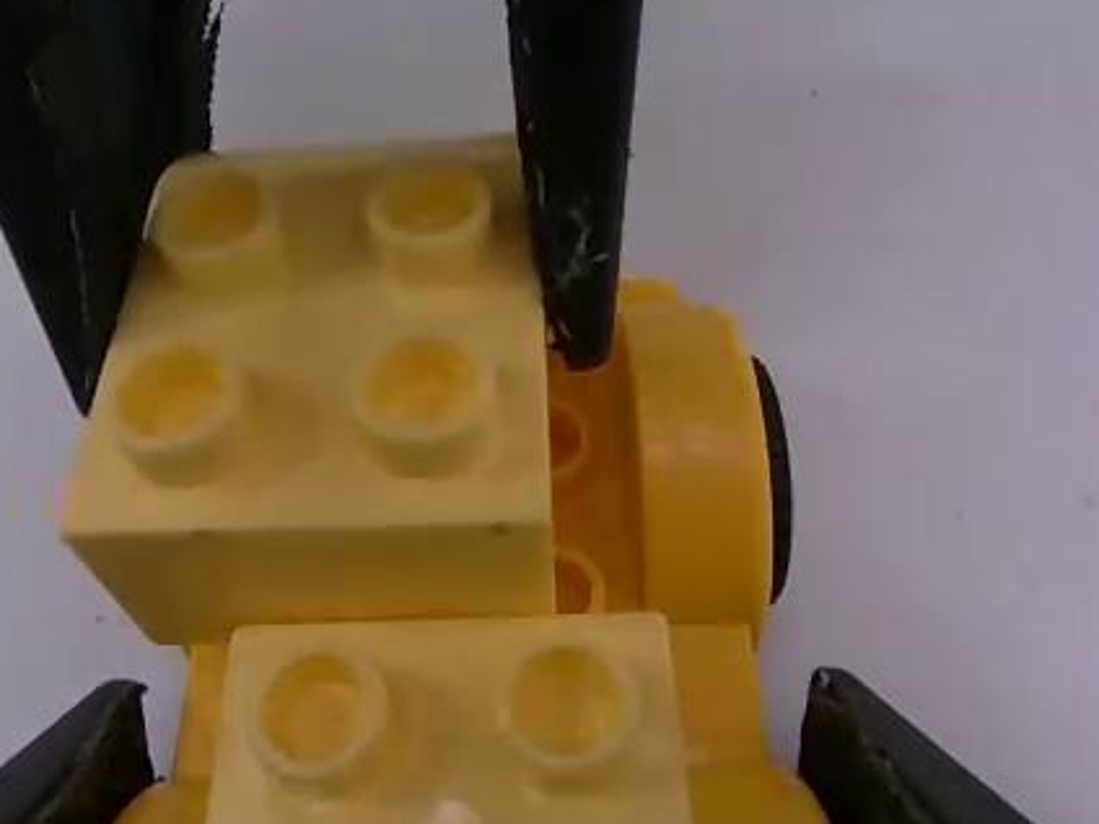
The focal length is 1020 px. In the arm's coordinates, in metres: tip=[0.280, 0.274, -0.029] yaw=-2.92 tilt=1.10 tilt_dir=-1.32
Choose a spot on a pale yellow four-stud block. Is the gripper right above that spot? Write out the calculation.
Pale yellow four-stud block: pixel (291, 418)
Spot straight below the gripper: (479, 739)
Error right in the image ≈ -0.010 m
Error up in the image ≈ 0.009 m
Image right, in the arm's axes = (cos(yaw), sin(yaw)) = (cos(-2.92), sin(-2.92)) = (-0.976, -0.220)
Image up, in the arm's axes = (-sin(yaw), cos(yaw)) = (0.220, -0.976)
Move = error right * image right + error up * image up = -0.010 * (-0.976, -0.220) + 0.009 * (0.220, -0.976) = (0.012, -0.007) m
New position = tip + move = (0.280, 0.274) + (0.012, -0.007) = (0.292, 0.267) m
Length of the move = sqrt(0.012^2 + (-0.007)^2) = 0.014 m
Lined up (within 0.02 m)? 0.014 < 0.02, so yes
